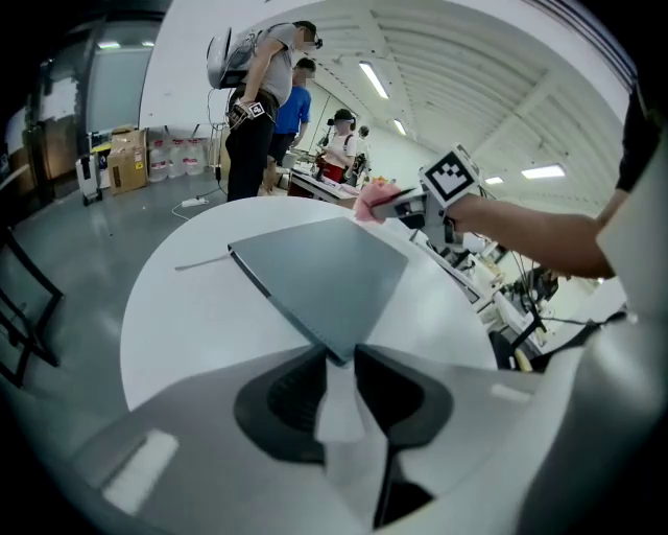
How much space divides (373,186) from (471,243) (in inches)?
43.79

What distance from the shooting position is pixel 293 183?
142.7 cm

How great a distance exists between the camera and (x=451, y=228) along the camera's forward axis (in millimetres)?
218

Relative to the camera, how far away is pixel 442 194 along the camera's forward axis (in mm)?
185

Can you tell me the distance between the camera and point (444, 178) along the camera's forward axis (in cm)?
17.1

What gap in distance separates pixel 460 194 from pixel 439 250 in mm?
1166

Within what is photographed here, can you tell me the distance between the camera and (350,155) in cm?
144.9

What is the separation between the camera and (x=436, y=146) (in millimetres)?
3833

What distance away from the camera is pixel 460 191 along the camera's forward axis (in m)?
0.168

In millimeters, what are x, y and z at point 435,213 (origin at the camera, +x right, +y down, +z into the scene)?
(153, -84, 217)

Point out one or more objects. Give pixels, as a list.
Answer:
- notebook (325, 277)

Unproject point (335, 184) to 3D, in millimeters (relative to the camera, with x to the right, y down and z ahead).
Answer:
(-32, -853, 1514)

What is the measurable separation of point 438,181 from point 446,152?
41 mm

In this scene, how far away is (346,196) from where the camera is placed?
1.324 m

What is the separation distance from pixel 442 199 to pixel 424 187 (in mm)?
42
